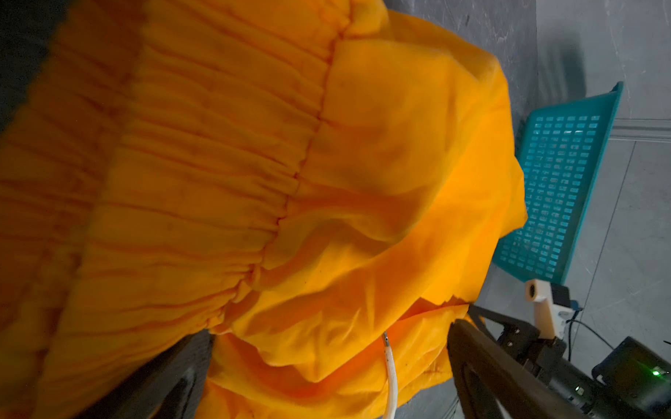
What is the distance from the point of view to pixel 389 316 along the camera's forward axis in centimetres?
12.4

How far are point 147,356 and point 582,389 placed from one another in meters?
0.48

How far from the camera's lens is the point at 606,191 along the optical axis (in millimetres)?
604

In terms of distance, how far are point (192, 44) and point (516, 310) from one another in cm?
84.7

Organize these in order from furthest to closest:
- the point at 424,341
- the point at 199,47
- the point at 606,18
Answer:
the point at 606,18, the point at 424,341, the point at 199,47

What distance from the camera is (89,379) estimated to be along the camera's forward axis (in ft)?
0.20

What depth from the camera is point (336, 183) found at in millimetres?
94

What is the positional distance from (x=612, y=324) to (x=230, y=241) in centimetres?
84.0

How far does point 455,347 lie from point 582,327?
0.76 m

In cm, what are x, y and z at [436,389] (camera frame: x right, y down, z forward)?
(18.6, 31.1, 47.1)

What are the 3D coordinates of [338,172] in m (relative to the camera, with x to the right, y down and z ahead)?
(0.001, -0.013, 0.093)

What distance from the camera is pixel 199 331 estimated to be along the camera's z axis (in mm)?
86

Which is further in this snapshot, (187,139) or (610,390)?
(610,390)

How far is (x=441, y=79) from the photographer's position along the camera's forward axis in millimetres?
94

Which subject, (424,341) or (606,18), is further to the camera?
(606,18)

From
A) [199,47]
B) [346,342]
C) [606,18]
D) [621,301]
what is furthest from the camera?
[621,301]

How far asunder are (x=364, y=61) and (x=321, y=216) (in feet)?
0.17

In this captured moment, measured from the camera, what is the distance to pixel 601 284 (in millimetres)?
588

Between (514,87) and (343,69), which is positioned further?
(514,87)

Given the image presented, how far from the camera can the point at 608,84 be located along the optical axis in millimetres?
487

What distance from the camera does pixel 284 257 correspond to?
0.301 feet

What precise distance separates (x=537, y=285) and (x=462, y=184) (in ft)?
1.16

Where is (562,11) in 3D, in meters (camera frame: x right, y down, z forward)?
(0.349, -0.285, 0.375)
